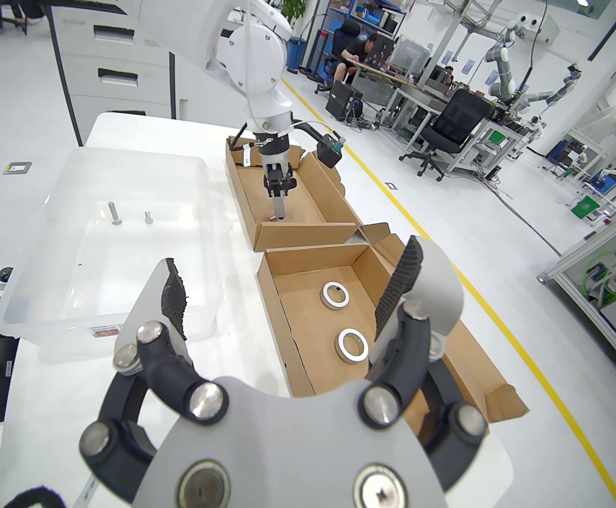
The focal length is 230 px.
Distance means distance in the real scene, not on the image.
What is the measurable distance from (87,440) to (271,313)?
0.291 m

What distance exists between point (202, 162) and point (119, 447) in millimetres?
440

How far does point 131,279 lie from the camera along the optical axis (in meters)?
0.332

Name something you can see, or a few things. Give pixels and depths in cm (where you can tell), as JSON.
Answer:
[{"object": "bigger bolt", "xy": [113, 211], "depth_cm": 37.7}, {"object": "smaller bolt", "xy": [148, 217], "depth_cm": 39.9}, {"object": "clear bin", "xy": [29, 318]}]

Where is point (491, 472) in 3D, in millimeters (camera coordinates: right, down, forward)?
(283, 324, 288)

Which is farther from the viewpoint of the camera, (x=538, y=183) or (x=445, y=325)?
(x=538, y=183)

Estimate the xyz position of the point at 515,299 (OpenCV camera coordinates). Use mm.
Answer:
(1881, 461, 1841)

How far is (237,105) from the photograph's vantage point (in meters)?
1.016

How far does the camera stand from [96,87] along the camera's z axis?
0.795 metres

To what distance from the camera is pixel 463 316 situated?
1.561 meters

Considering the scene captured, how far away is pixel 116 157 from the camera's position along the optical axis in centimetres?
37.2

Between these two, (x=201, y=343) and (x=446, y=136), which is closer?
(x=201, y=343)

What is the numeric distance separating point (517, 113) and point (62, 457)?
531.4 cm

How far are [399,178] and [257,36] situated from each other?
2.850m

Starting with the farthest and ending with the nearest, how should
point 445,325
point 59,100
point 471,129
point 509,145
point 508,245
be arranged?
point 509,145
point 471,129
point 508,245
point 59,100
point 445,325

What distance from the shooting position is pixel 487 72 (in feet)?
11.099

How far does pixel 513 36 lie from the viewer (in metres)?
2.597

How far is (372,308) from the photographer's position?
0.425m
